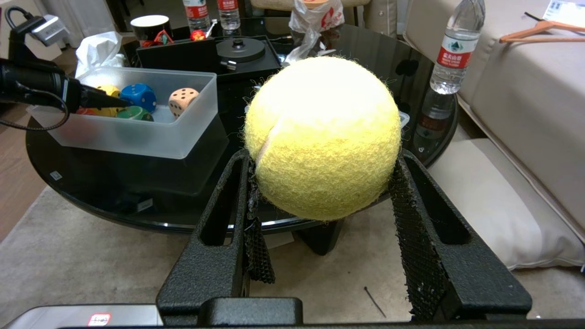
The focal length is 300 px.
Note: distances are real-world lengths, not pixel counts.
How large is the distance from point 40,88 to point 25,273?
0.654 m

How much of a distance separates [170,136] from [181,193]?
8.9 cm

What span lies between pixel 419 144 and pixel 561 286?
0.584 m

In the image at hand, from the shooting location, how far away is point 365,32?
0.929 m

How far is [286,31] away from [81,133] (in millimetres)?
680

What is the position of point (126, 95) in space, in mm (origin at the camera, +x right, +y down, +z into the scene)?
(-311, -121, 552)

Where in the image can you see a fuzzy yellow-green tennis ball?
(322, 132)

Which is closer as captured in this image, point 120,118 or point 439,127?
point 120,118

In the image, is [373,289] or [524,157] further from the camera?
[524,157]

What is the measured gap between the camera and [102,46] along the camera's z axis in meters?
0.645

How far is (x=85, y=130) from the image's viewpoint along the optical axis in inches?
18.75

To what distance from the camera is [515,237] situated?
0.702 metres

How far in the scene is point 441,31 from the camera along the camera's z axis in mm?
1208

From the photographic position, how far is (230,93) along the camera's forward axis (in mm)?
657

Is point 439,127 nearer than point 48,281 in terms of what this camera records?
Yes

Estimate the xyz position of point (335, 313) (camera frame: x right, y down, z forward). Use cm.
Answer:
(9.8, 35.7, 68.8)

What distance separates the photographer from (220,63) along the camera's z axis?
70.4cm

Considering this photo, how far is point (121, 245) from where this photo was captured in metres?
0.840
